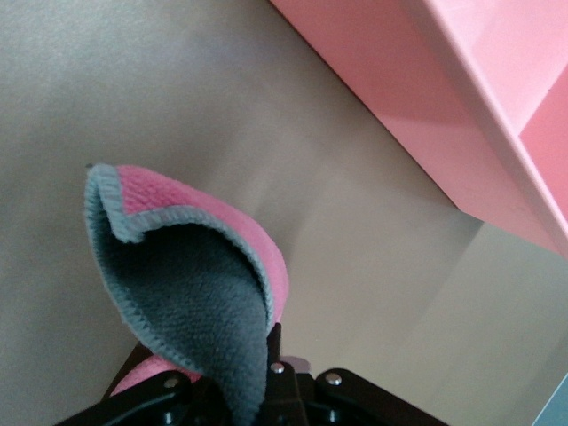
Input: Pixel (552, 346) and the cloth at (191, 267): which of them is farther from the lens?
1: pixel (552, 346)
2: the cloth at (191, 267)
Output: 1
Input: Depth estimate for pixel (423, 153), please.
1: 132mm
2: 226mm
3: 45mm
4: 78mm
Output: 2
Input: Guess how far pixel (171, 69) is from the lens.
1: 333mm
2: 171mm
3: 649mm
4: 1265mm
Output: 2
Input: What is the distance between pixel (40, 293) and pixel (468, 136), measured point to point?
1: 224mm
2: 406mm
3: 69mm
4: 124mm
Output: 1
